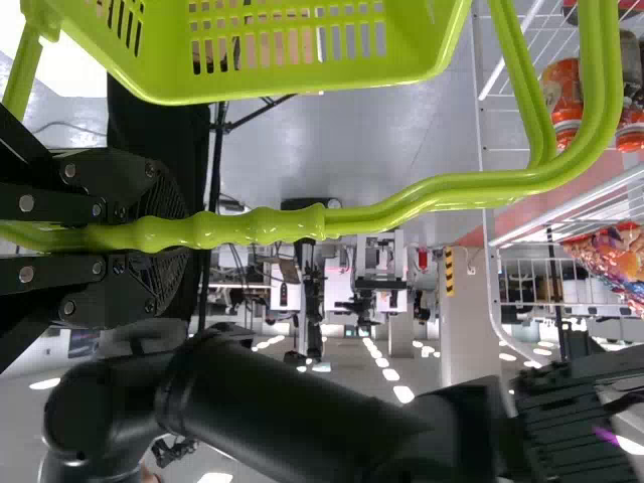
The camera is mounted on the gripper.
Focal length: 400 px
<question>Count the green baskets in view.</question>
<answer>There is one green basket.</answer>
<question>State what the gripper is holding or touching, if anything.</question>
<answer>The gripper is holding the handle of a green plastic basket.</answer>
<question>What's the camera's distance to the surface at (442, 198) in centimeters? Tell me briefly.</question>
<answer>That's 17.0 cm.</answer>
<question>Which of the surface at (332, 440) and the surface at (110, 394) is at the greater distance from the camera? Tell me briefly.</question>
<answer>the surface at (110, 394)</answer>
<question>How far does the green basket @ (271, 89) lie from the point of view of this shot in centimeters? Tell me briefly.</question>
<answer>Somewhere near 34.9 cm.</answer>
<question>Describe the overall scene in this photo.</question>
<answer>The view appears upside down and shows a large indoor space with a grey floor, rows of ceiling lights and robotic equipment in the background. A bright green plastic basket and its handle are close to the camera, next to black gripper jaws and a blurry black robot arm. White wire shelving with packaged goods stands on the right.</answer>
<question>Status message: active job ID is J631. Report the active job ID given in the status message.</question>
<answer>The active job ID is J631.</answer>
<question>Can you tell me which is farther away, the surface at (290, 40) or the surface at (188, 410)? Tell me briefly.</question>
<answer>The surface at (290, 40), I'd say.</answer>
